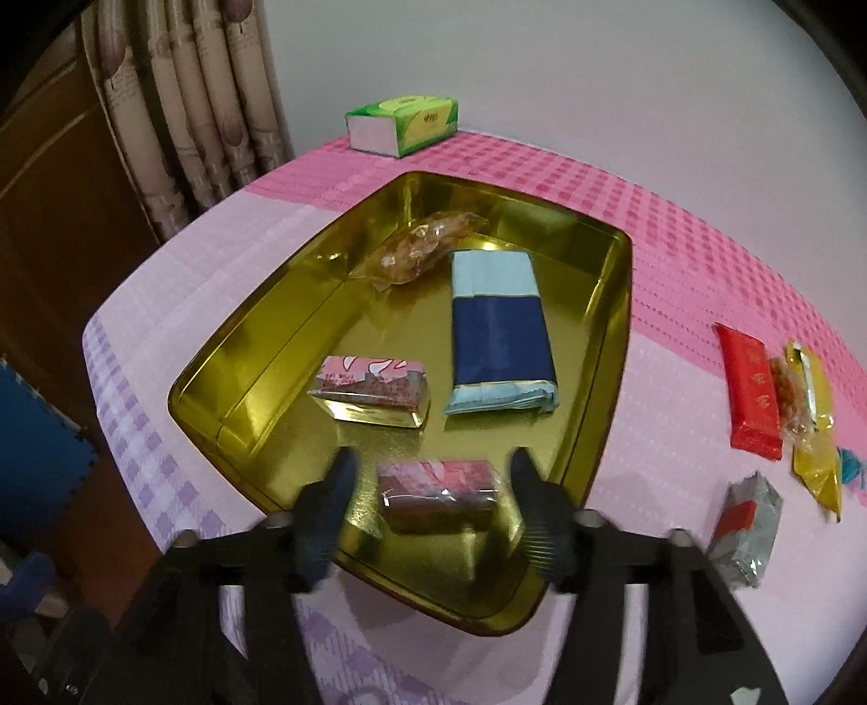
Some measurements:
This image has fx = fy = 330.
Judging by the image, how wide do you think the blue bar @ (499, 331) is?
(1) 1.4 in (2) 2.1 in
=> (2)
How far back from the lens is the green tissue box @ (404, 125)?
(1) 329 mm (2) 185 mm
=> (1)
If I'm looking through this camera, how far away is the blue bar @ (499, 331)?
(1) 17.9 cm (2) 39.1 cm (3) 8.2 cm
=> (1)
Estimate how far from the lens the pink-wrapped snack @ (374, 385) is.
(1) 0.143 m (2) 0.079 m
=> (1)
